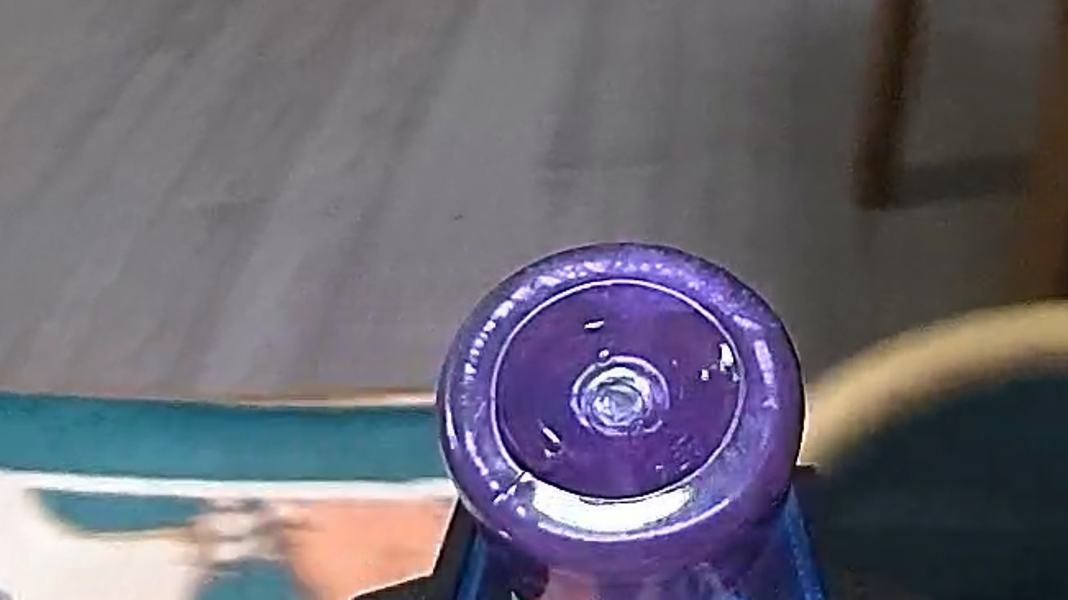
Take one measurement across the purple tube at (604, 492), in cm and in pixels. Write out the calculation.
Real size ≈ 3.7 cm
Opposite edges: (495, 556), (799, 380)
Apparent size = √((799 − 495)² + (556 − 380)²) = 351 px
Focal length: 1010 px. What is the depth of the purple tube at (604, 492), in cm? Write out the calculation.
Distance from the camera = focal length × real size / apparent size = 1010 × 3.7 / 351 = 10.6 cm
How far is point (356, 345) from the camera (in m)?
0.719
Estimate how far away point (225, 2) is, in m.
1.193
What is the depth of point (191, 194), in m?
0.893
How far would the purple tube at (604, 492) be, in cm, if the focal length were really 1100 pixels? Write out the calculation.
Distance from the camera = focal length × real size / apparent size = 1100 × 3.7 / 351 = 11.6 cm
